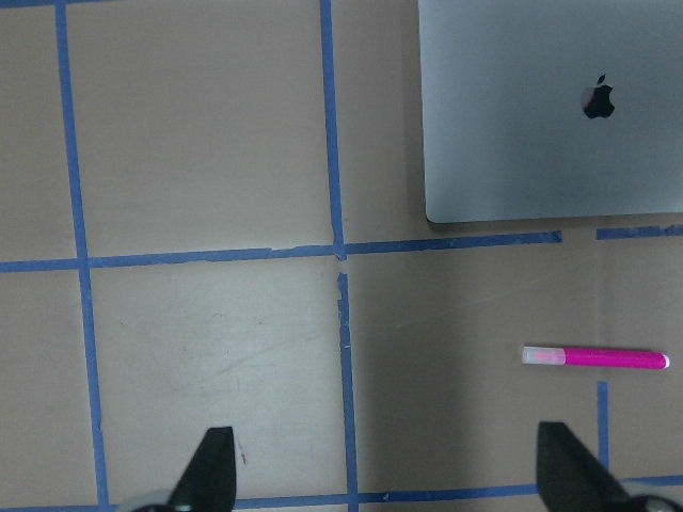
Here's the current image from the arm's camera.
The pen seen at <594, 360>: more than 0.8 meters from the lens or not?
No.
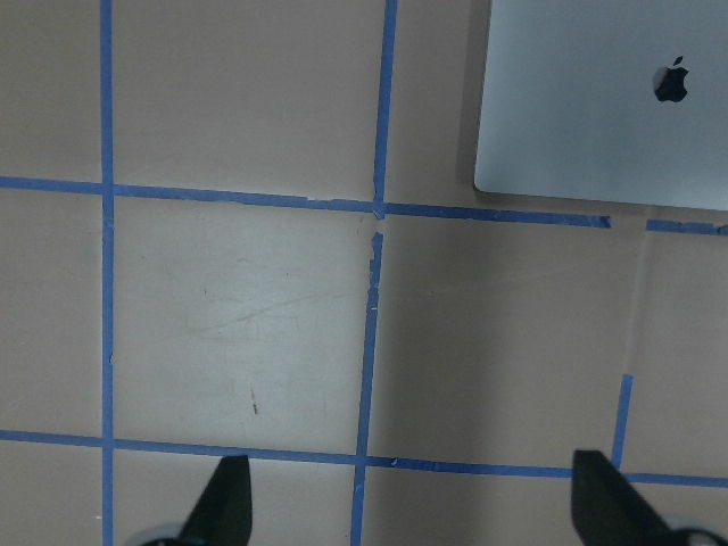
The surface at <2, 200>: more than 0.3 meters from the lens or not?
Yes.
